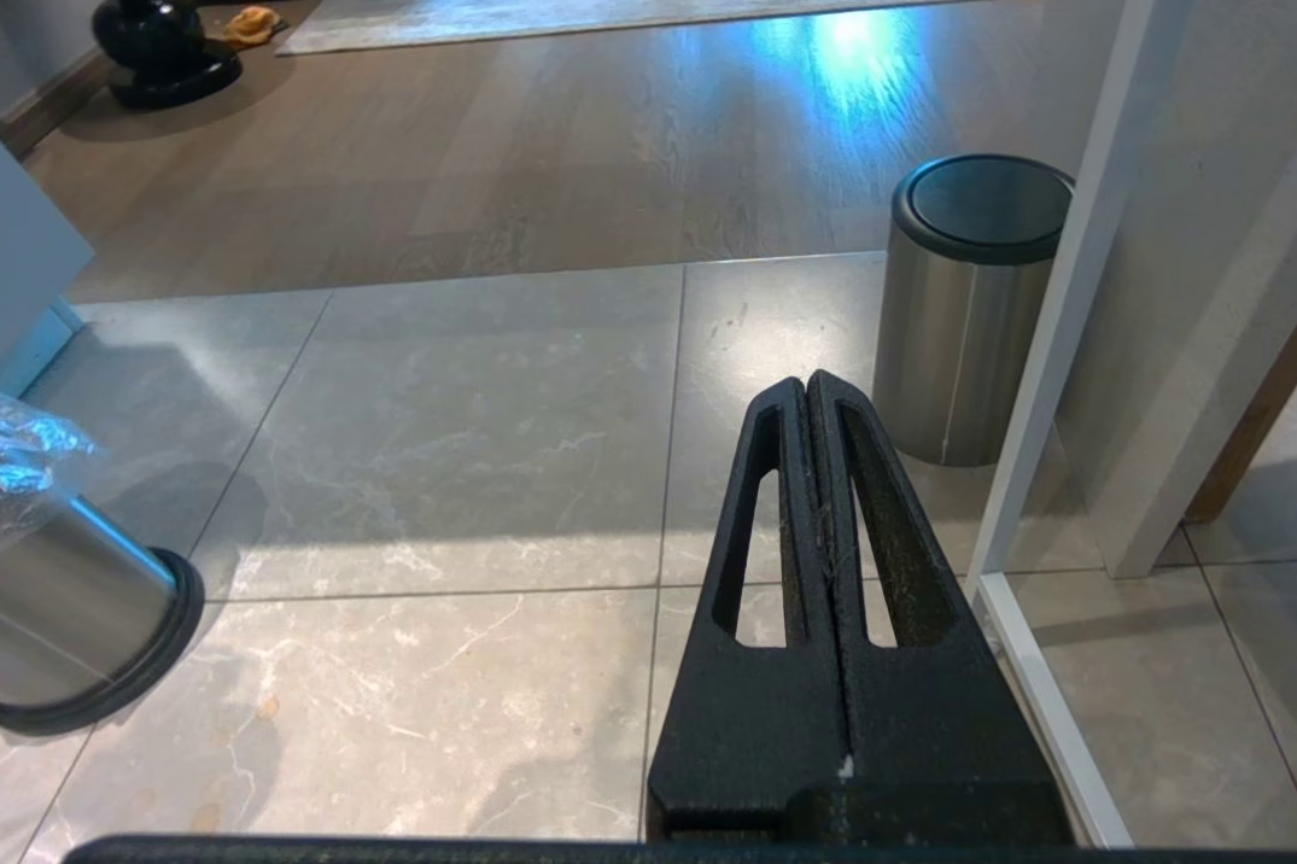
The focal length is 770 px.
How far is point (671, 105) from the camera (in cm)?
158.9
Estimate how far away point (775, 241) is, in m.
1.269
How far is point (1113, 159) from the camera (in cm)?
37.0
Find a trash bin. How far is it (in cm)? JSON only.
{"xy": [980, 204], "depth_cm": 79.1}
